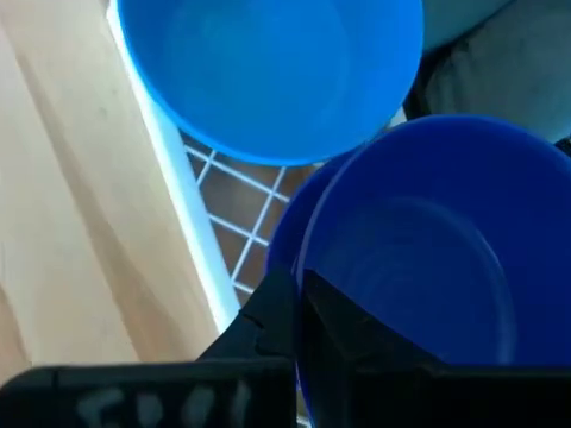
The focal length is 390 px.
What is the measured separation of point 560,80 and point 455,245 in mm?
501

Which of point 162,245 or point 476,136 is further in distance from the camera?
point 162,245

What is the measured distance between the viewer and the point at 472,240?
149 millimetres

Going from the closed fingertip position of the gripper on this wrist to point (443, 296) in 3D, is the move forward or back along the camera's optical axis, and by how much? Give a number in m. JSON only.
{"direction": "forward", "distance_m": 0.034}

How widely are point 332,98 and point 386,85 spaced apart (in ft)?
0.100

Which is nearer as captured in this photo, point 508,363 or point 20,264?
point 508,363

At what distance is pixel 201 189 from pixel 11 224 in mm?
91

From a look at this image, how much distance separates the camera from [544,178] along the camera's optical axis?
131 mm

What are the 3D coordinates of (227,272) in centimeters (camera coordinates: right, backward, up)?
(-2.9, -18.9, -2.9)

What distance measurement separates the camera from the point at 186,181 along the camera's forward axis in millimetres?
184

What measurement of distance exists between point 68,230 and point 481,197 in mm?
180

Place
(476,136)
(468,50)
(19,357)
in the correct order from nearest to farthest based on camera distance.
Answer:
(476,136) → (19,357) → (468,50)

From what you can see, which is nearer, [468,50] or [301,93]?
[301,93]

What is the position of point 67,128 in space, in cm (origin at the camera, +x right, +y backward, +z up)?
(-10.6, -18.1, 4.1)

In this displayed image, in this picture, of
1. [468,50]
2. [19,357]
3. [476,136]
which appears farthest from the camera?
[468,50]

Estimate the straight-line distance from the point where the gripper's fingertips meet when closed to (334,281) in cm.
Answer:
2.7

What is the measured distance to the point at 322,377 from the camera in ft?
0.253

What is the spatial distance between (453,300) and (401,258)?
1.00 inches

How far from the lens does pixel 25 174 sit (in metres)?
0.176

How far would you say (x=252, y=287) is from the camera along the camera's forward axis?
0.194 m

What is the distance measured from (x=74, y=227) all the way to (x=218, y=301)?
7.9cm

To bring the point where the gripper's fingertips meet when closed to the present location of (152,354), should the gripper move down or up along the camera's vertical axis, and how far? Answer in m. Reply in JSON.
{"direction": "down", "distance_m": 0.051}

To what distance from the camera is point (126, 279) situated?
0.615ft

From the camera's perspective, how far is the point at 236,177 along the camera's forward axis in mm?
196

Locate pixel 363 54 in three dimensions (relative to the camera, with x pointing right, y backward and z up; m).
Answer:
(0.036, -0.183, 0.075)

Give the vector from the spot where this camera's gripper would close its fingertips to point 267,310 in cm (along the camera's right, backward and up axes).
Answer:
(-0.8, 3.3, 0.1)

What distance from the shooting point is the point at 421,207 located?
5.68 inches
